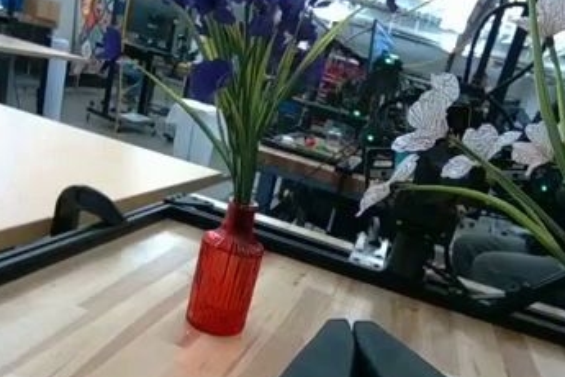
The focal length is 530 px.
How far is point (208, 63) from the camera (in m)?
0.416
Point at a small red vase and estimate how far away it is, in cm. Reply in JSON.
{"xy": [230, 249], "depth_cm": 49.2}
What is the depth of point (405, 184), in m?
0.592
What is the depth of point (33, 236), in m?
0.666
